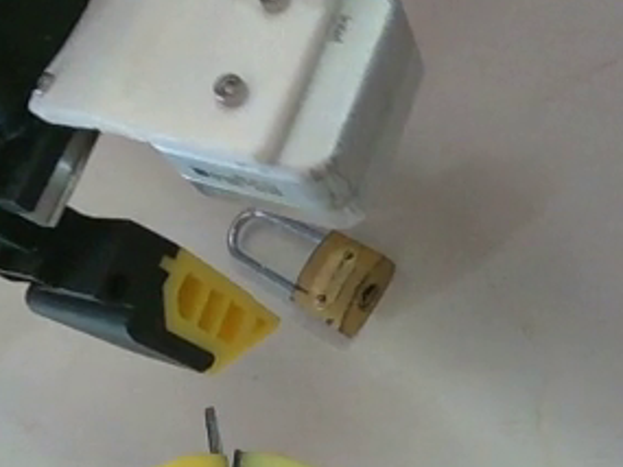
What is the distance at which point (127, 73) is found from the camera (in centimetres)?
16.4

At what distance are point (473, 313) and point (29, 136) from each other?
5.92 inches

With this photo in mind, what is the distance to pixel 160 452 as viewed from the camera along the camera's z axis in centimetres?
32.0

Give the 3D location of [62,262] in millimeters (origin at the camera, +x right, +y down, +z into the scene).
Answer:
(-61, 7, 206)

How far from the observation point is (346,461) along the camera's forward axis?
279 mm

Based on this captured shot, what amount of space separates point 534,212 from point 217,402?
0.130m

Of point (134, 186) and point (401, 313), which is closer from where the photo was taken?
point (401, 313)

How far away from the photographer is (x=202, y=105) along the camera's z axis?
151 mm

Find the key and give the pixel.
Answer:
(213,430)

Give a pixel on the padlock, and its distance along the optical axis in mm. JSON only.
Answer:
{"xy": [339, 284], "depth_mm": 291}

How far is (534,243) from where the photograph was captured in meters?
0.275

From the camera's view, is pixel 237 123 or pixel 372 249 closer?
pixel 237 123

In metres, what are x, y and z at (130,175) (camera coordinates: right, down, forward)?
(-0.085, -0.027, 0.396)

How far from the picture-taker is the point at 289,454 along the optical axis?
0.291 m

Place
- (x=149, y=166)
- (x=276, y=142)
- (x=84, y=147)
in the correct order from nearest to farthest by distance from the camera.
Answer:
(x=276, y=142) → (x=84, y=147) → (x=149, y=166)

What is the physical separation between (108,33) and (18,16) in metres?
0.022

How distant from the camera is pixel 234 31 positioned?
0.507 feet

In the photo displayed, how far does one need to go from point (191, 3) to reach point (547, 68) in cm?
17.1

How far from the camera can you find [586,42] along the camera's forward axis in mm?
294
